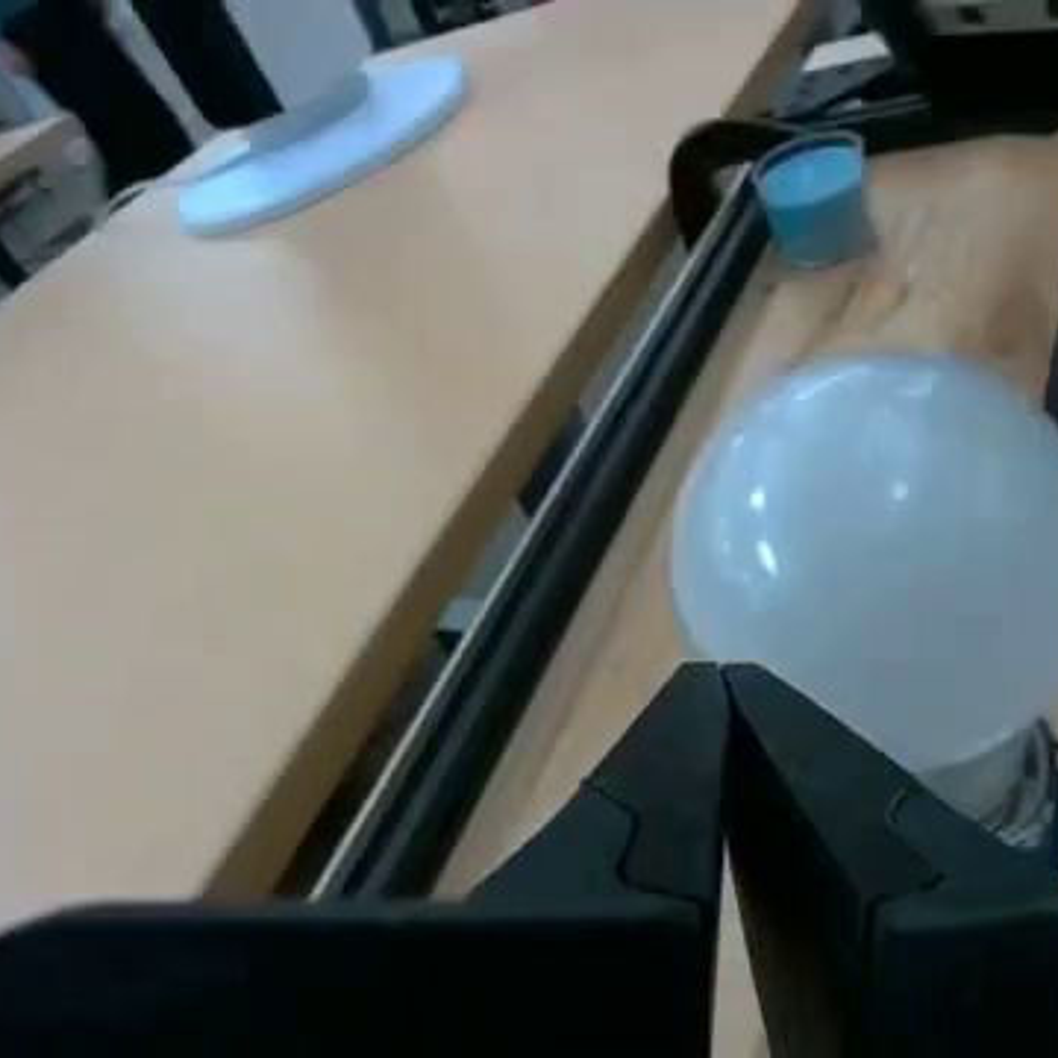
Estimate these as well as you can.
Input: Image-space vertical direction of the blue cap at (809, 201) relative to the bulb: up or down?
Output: up
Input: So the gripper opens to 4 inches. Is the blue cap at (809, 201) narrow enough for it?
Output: yes
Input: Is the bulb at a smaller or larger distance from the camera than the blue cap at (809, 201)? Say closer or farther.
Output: closer
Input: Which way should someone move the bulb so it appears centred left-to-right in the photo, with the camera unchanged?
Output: left
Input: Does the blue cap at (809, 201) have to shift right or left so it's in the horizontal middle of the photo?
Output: left
